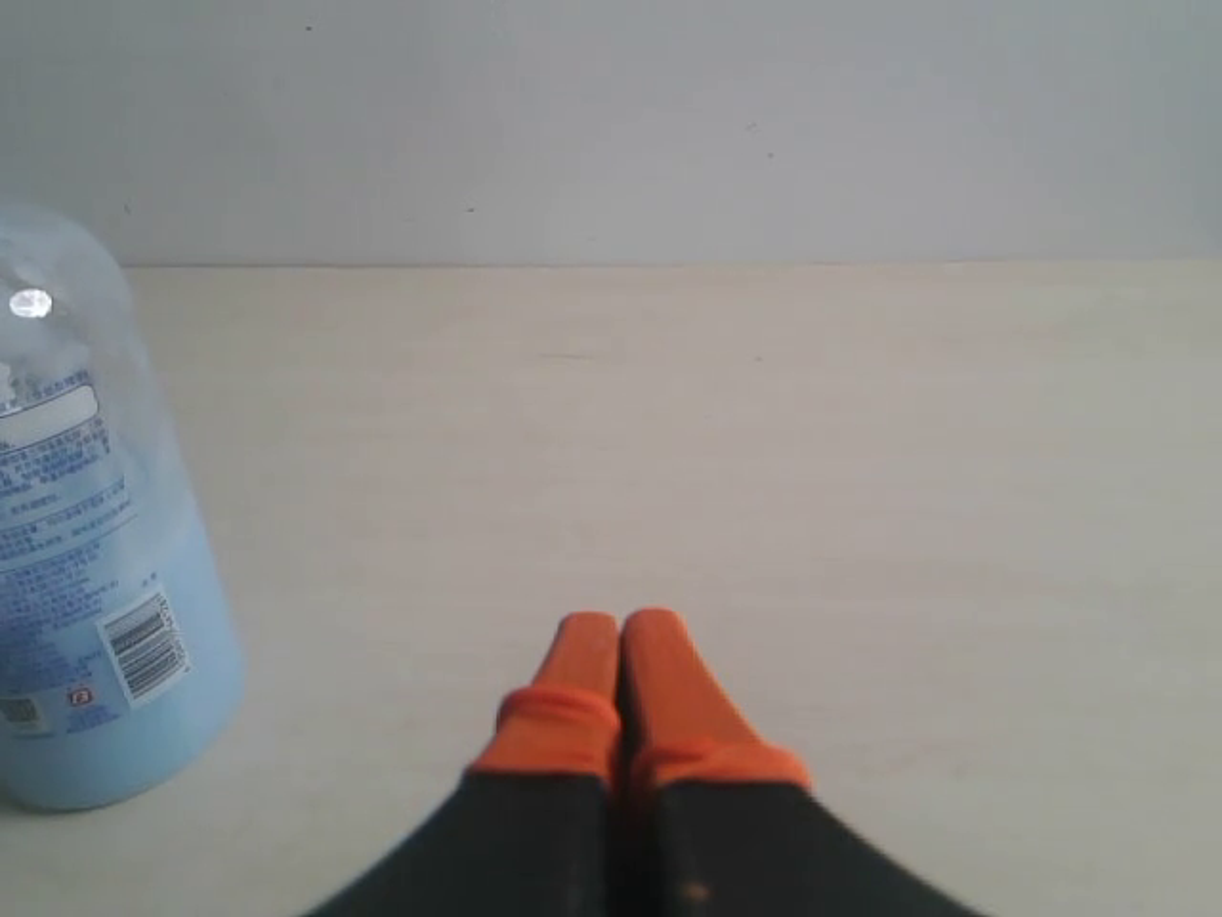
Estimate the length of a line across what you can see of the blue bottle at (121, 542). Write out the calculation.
Actual span ≈ 17.0 cm
Edges: (121, 272), (121, 799)
Apparent span = 799 - 272 = 527 px
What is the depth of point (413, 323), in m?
0.617
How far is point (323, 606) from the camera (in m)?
0.392
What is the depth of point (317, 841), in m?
0.301
